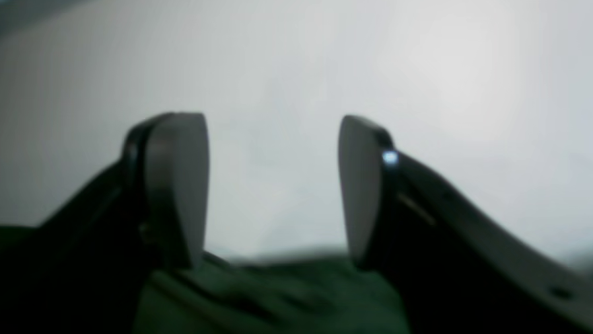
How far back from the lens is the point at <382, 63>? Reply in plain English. The camera is 24.9 cm from the point at <382, 63>.
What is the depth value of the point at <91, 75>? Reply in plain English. 37.4 cm from the camera.
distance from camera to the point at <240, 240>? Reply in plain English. The depth is 23.6 cm.
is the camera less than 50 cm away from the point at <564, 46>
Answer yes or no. yes
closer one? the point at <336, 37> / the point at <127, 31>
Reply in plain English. The point at <336, 37>, I think.
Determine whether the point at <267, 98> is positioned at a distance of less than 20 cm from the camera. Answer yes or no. no
